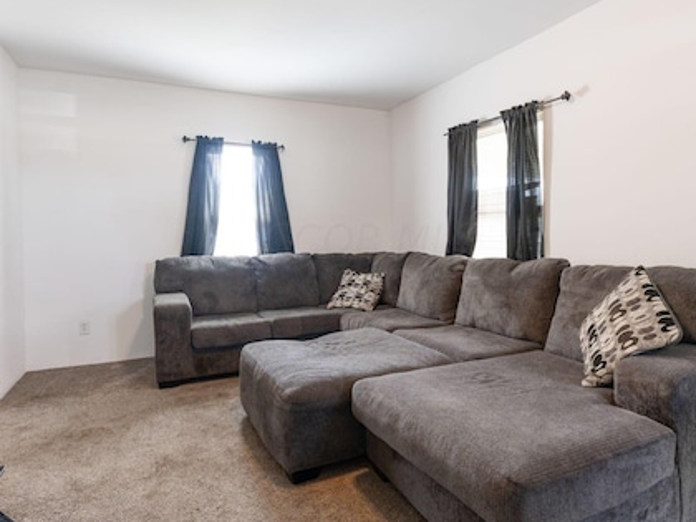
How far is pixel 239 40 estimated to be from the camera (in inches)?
123

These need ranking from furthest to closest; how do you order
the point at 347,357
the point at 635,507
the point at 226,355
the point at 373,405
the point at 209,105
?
the point at 209,105
the point at 226,355
the point at 347,357
the point at 373,405
the point at 635,507

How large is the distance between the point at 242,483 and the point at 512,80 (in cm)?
310

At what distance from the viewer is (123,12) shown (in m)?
2.73

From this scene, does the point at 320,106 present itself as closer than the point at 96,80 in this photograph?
No

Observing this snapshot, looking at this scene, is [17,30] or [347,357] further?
[17,30]

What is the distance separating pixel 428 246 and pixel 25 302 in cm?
348

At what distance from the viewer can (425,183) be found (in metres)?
4.41

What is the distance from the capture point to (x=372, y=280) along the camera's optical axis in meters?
4.11

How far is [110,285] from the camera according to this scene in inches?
159

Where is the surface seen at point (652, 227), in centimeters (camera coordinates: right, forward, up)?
(168, 239, 18)

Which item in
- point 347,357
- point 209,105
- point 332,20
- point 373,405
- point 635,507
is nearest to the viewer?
point 635,507

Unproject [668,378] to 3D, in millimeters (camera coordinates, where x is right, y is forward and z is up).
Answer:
(1108, 1521, -403)

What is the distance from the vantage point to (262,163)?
14.5 ft

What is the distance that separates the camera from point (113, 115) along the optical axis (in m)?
3.97

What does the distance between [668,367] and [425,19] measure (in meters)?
2.37

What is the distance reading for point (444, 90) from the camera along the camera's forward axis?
4.02m

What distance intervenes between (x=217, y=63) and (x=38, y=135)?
1600 millimetres

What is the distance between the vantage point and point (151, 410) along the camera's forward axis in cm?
298

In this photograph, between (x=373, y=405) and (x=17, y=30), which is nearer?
(x=373, y=405)

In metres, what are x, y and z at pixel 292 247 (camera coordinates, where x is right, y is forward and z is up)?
(-0.55, 4.57, 0.14)

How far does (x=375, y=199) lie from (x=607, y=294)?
3.09 m

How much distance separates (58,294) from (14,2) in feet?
7.30
